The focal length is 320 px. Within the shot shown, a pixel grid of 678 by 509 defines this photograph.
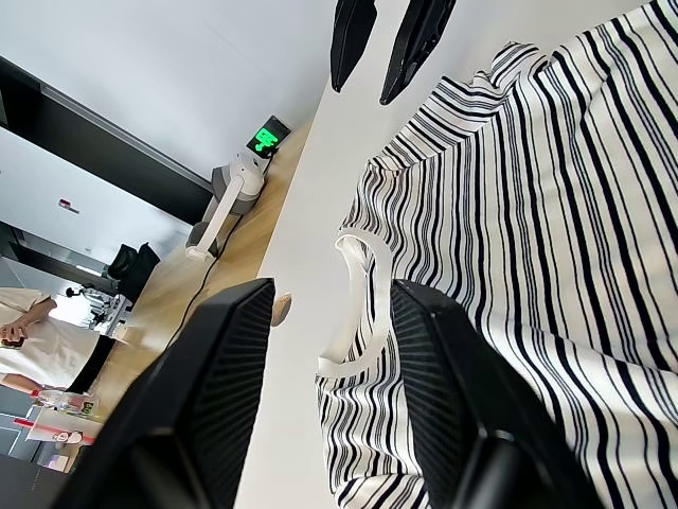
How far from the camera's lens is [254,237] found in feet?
2.177

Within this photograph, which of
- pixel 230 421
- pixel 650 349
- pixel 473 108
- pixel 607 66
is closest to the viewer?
pixel 230 421

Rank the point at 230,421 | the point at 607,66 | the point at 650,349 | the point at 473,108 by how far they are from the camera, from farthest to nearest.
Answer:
the point at 473,108
the point at 607,66
the point at 650,349
the point at 230,421

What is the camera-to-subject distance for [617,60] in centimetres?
19.9

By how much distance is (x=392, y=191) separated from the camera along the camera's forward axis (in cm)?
32.7

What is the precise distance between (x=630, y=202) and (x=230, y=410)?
0.671ft

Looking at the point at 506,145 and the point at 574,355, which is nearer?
the point at 574,355

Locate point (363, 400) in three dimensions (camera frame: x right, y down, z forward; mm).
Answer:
(16, 91, 229)

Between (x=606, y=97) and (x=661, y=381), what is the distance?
17.2cm

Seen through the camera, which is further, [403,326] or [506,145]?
[506,145]

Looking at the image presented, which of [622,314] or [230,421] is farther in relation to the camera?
[622,314]

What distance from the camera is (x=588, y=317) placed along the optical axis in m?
0.153

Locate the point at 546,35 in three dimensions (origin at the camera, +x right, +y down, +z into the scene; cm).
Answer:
(17.0, -19.6, 26.4)

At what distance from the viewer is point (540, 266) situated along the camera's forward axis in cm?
18.1

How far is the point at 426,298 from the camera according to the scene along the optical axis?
0.079 m

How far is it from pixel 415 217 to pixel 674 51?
0.181m

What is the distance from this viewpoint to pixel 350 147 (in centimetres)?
47.7

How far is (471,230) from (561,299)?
80mm

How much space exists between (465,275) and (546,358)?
0.073 m

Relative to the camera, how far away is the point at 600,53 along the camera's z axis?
21.1 cm

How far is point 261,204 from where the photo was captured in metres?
0.748

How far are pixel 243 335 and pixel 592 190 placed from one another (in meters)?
0.202

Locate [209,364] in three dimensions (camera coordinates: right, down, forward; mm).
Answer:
(-25, 18, 62)
